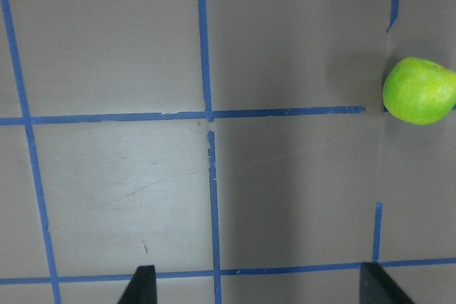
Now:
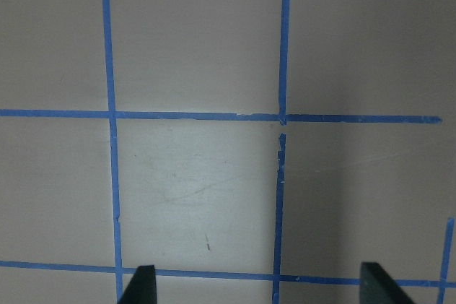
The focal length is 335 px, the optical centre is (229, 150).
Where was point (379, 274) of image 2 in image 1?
on the gripper
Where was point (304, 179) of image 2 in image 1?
[236, 175]
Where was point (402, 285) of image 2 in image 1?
[339, 269]
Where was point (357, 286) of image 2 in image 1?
[295, 273]
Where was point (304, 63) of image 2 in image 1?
[227, 57]
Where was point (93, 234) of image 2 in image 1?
[22, 246]
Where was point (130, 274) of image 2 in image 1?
[69, 283]
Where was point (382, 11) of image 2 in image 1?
[301, 1]
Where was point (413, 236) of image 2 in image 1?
[344, 222]
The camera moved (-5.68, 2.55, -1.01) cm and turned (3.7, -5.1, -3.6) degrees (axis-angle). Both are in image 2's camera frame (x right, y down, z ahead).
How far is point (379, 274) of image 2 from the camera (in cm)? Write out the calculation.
In image 1: it moves with the camera, so can't triangulate
Depth ≈ 13.0 cm
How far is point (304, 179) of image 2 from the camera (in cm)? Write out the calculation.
In image 1: (236, 175)
Lens distortion: small
With the camera's turn undone = (236, 175) rotated by (-3.7, 5.1, 3.6) degrees = (264, 198)
Parallax in x = 264 − 304 = -40 px
Pixels from centre = 264 − 229 = 35 px
Depth = (focal length × move right − pixels from centre × move ahead) / parallax = (335 × (-5.68) − 35 × (-1.01)) / (-40) = (-1902.8 − (-35.35)) / (-40) = -1867.45 / (-40) = 46.7 cm
